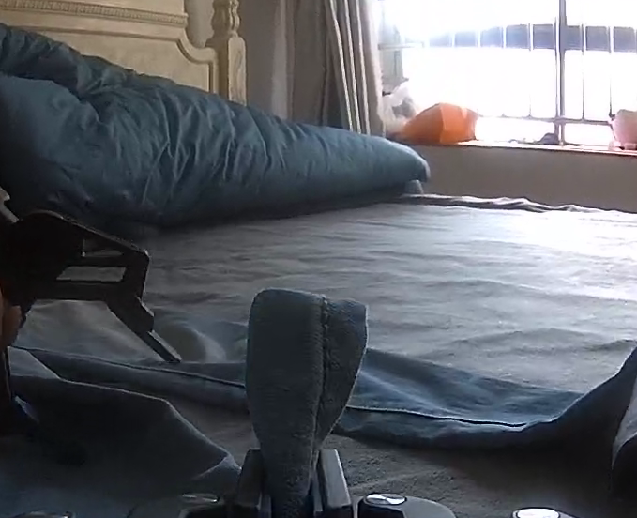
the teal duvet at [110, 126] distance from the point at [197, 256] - 0.27 m
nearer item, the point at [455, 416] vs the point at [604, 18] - the point at [455, 416]
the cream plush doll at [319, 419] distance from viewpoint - not found
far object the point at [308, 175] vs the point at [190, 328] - the point at [308, 175]
